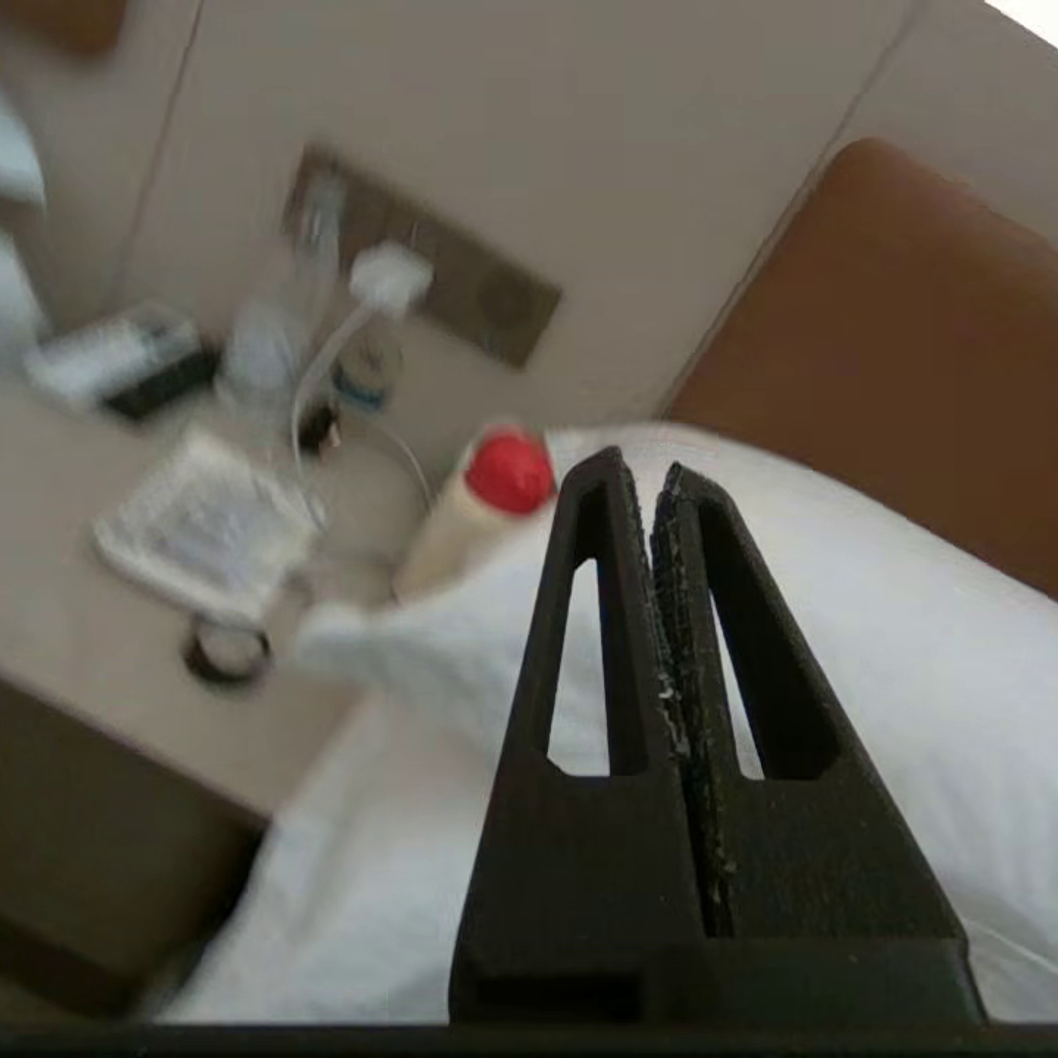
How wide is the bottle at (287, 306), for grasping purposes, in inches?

2.9 in

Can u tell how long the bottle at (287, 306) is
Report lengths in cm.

23.5 cm

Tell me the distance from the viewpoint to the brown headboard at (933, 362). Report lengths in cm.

84.7 cm

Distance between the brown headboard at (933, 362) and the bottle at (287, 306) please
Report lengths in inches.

24.1 in

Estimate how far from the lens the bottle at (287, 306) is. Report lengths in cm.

92.5 cm

